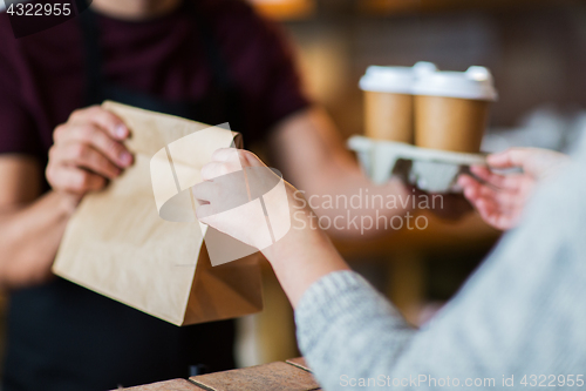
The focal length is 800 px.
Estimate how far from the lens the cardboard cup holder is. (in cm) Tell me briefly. Estimated at 101.8 centimeters.
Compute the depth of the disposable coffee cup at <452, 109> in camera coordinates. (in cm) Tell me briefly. About 96.9 centimeters.
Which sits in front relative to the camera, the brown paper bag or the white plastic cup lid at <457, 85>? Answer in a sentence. The brown paper bag is the nearer one.
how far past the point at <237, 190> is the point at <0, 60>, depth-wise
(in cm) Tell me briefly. 29.8 centimeters behind.
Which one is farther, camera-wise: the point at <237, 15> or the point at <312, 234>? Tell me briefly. The point at <237, 15>, by depth.
